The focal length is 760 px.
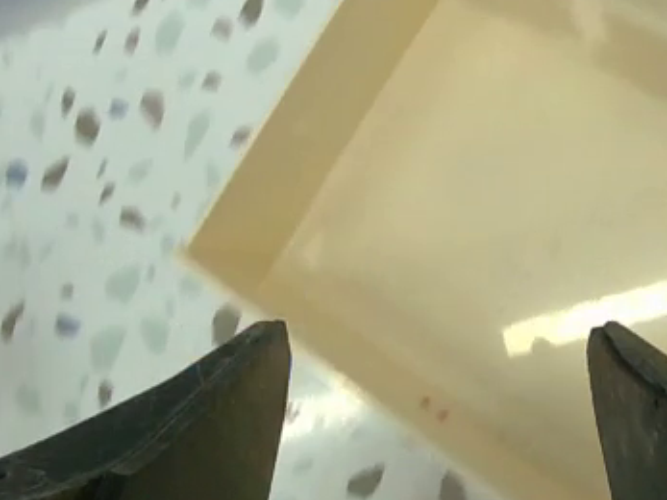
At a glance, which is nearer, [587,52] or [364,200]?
[587,52]

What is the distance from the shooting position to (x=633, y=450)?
0.109 m

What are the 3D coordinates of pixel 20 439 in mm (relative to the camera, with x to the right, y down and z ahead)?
(-158, 97, 412)

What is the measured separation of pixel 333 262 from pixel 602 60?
0.151 metres

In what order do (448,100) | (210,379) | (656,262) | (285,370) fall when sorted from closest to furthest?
(210,379)
(285,370)
(656,262)
(448,100)

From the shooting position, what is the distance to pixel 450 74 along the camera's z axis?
0.345 meters

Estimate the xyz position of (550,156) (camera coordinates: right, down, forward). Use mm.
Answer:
(95, -41, 323)

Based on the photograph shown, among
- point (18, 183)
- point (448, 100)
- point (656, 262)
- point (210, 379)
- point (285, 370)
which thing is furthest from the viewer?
point (18, 183)

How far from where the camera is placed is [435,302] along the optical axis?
33.5cm

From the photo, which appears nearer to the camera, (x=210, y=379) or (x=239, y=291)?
(x=210, y=379)

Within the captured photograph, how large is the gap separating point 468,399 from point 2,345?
0.827 ft

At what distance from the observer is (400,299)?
34.1cm

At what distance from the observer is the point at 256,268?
0.352 m

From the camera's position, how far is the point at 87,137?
0.424 metres

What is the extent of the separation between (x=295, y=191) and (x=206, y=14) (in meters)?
0.125

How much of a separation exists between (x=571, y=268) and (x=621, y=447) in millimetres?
206

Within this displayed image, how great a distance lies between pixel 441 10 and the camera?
0.350 metres

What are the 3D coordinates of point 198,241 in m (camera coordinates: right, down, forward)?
(-0.052, -0.003, 0.307)

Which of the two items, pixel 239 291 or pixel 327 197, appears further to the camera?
pixel 327 197

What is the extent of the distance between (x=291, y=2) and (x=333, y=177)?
0.322ft

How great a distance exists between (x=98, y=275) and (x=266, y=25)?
154mm

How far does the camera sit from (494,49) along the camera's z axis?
33.8 cm

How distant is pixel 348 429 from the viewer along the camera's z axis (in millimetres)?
345
